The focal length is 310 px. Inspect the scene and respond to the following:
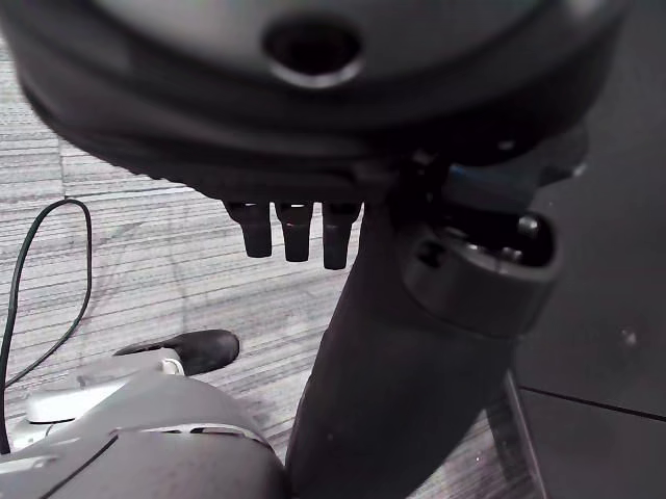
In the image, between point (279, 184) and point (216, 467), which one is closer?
point (279, 184)

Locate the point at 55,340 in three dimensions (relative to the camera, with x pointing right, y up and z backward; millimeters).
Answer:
(-450, -128, -504)

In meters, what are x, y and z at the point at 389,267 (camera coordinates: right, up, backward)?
(0.012, -0.001, -0.069)

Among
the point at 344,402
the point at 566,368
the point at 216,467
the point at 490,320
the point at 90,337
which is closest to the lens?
the point at 490,320

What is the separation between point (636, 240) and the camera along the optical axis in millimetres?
275

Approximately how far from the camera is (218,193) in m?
0.068

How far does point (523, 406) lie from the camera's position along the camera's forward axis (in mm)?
434

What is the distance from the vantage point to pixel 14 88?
0.565 m

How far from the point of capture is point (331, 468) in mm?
125

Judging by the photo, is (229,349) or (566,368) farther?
(229,349)

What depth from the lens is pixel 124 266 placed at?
1.846 feet

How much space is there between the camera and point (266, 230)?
138mm

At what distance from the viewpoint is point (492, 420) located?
73.9 cm

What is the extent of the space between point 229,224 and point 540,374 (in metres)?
0.577

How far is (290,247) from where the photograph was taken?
163mm

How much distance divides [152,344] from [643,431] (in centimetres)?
66.3

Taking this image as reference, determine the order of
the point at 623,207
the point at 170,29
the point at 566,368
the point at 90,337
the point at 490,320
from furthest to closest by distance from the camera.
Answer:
the point at 90,337 → the point at 566,368 → the point at 623,207 → the point at 490,320 → the point at 170,29

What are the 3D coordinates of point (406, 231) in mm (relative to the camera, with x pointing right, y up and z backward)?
(14, 6, -62)

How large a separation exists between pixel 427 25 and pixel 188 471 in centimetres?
16.1

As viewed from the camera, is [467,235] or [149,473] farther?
[149,473]

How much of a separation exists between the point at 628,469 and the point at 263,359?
0.514 metres

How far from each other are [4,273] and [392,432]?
0.688m

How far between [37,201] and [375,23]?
73.0cm
